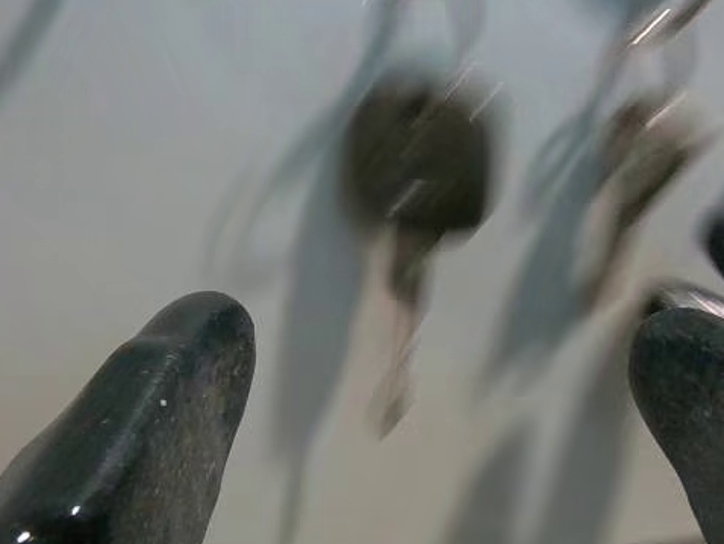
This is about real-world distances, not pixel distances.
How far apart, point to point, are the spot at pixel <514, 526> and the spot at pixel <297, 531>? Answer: about 6.7cm
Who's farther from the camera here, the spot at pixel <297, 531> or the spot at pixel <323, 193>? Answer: the spot at pixel <297, 531>
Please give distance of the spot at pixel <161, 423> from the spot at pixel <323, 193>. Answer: about 7.6cm
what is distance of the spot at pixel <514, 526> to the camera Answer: about 18.1cm
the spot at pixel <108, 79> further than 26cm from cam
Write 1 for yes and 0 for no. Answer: 0
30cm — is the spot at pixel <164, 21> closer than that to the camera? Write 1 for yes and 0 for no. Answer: 1
